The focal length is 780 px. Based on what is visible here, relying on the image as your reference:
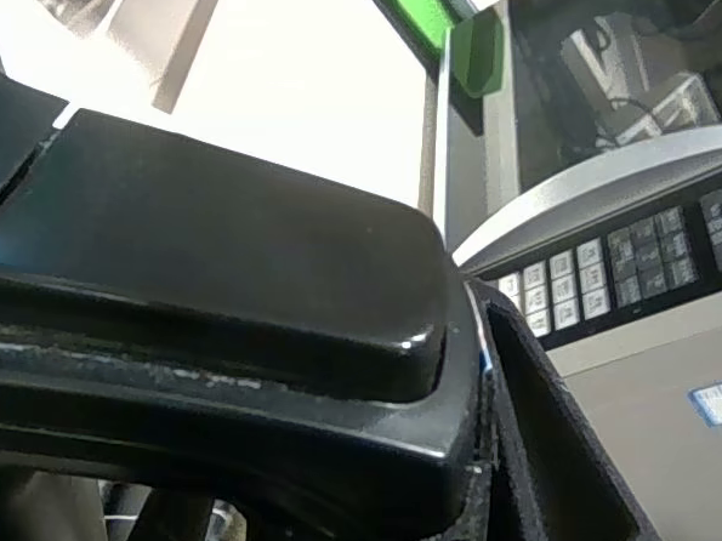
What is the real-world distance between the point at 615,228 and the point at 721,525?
0.294 metres

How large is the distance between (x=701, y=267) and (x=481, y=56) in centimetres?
42.5

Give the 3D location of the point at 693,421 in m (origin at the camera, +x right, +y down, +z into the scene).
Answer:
(0.228, 0.105, 0.550)

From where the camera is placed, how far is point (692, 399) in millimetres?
531

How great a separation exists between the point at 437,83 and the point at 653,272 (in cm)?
46.5

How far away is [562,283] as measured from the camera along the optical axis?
55.2 centimetres

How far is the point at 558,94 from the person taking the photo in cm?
70.6

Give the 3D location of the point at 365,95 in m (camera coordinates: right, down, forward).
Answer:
(0.003, -0.162, 0.759)

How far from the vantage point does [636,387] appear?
20.79 inches

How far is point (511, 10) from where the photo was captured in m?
0.861

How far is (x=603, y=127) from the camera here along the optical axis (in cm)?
63.1

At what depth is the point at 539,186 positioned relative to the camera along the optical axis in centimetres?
59.5

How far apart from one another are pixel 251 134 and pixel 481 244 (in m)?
0.190

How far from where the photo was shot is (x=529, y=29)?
0.807 meters

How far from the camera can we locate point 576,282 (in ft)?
1.783

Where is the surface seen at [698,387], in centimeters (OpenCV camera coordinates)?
(21.8, 7.7, 52.2)
